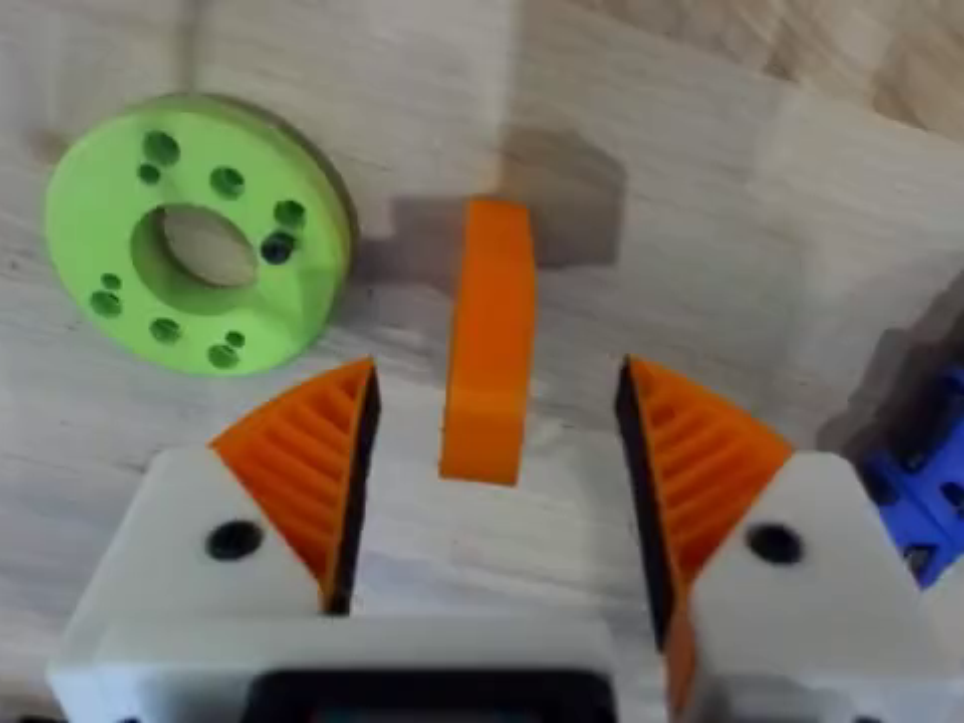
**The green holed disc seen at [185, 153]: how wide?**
The green holed disc seen at [185, 153]: about 8.5cm.

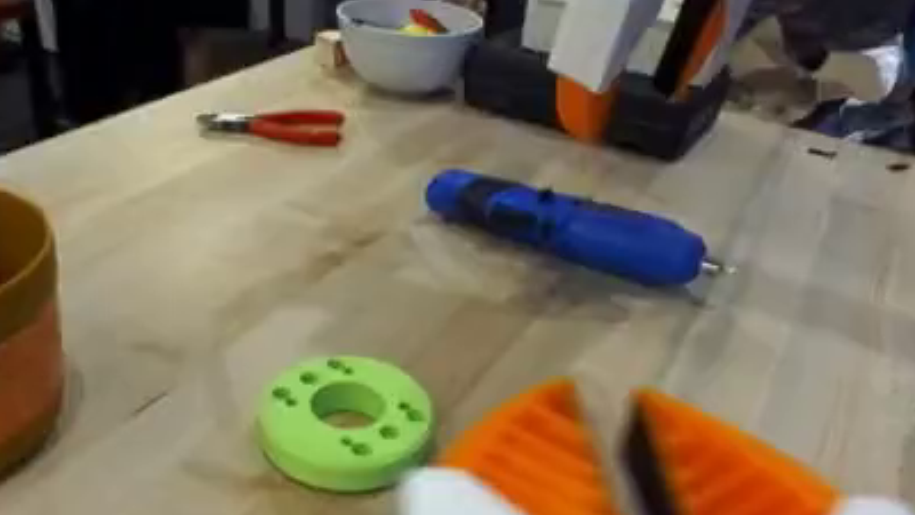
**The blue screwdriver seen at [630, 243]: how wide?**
The blue screwdriver seen at [630, 243]: about 4.3cm.

